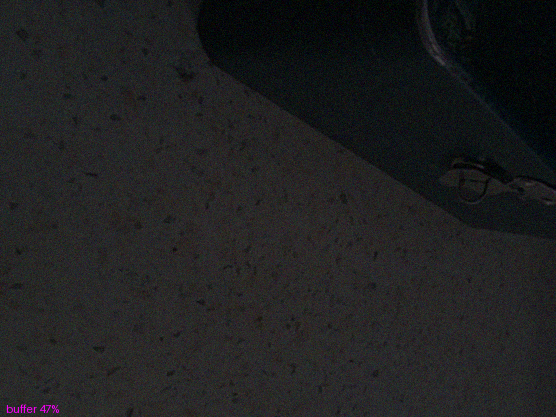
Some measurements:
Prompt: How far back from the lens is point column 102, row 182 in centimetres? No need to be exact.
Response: 15 cm

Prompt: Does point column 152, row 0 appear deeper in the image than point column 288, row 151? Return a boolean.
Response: false

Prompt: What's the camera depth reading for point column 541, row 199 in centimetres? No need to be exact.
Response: 17 cm

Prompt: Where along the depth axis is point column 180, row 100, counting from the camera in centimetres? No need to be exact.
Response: 16 cm

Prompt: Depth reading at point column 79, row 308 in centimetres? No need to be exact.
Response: 15 cm

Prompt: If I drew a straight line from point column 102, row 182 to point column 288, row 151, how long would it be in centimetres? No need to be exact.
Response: 6 cm

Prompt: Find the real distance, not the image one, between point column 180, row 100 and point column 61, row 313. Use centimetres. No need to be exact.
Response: 6 cm

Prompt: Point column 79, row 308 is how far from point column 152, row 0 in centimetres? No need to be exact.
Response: 8 cm

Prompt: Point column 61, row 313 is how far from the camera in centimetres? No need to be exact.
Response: 14 cm

